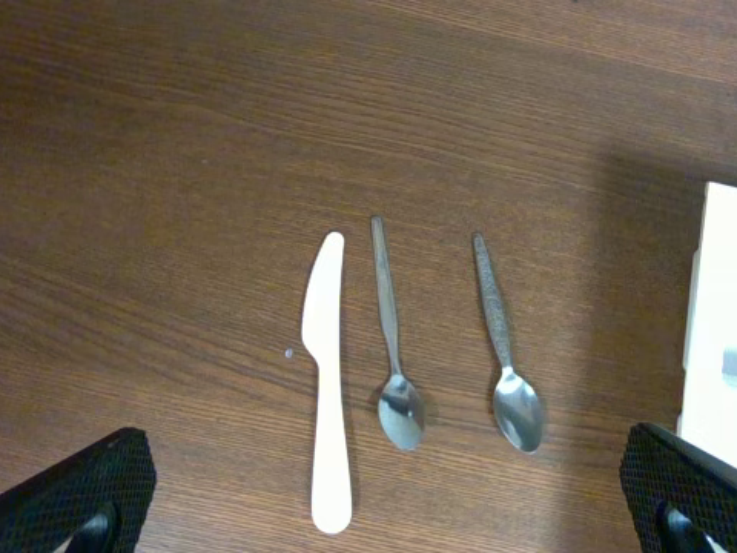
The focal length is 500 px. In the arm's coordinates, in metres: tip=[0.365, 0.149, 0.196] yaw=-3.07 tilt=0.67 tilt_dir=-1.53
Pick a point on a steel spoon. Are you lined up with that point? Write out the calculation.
Steel spoon: at (518, 406)
Going straight down, the gripper lands at: (382, 407)
Offset right in the image ≈ 0.081 m
Offset up in the image ≈ 0.001 m
Image right, in the arm's axes = (cos(yaw), sin(yaw)) = (cos(-3.07), sin(-3.07)) = (-0.997, -0.072)
Image up, in the arm's axes = (-sin(yaw), cos(yaw)) = (0.072, -0.997)
Move = offset right × image right + offset up × image up = 0.081 × (-0.997, -0.072) + 0.001 × (0.072, -0.997) = (-0.081, -0.007) m
Target = tip + move = (0.365, 0.149) + (-0.081, -0.007) = (0.284, 0.142) m
Distance to move = √((-0.081)² + (-0.007)²) = 0.081 m
Lined up (within 0.02 m)? 0.081 ≥ 0.02, so no
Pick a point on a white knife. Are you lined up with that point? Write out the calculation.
White knife: at (320, 320)
Going straight down, the gripper lands at: (382, 407)
Offset right in the image ≈ -0.038 m
Offset up in the image ≈ 0.052 m
Image right, in the arm's axes = (cos(yaw), sin(yaw)) = (cos(-3.07), sin(-3.07)) = (-0.997, -0.072)
Image up, in the arm's axes = (-sin(yaw), cos(yaw)) = (0.072, -0.997)
Move = offset right × image right + offset up × image up = -0.038 × (-0.997, -0.072) + 0.052 × (0.072, -0.997) = (0.042, -0.049) m
Target = tip + move = (0.365, 0.149) + (0.042, -0.049) = (0.407, 0.100) m
Distance to move = √(0.042² + (-0.049)²) = 0.065 m
Lined up (within 0.02 m)? 0.065 ≥ 0.02, so no
